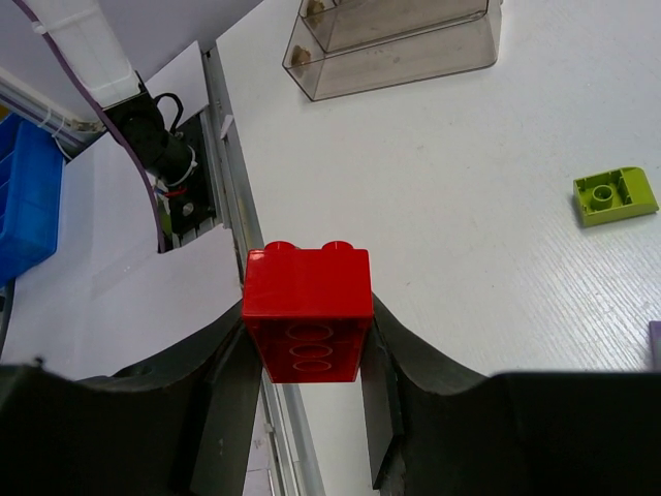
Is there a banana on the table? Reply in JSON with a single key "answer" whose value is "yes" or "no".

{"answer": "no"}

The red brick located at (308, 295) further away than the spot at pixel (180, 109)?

no

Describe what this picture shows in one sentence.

A black two-fingered gripper holds a red toy brick over a white table, with a lime-green brick to the right, a clear plastic container at the top and a blue bin at the left edge.

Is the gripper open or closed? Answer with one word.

Closed

